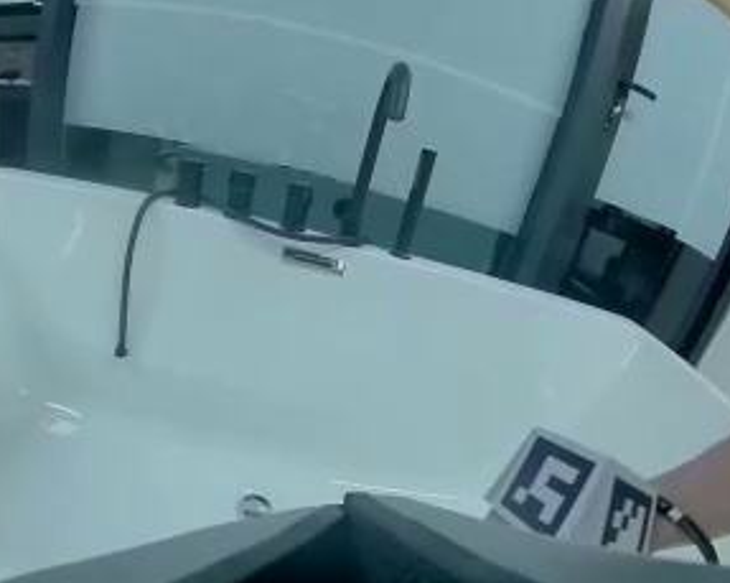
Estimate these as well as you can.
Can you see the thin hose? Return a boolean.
true
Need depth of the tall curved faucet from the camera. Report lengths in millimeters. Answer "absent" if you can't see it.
444 mm
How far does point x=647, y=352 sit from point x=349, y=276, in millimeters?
626 mm
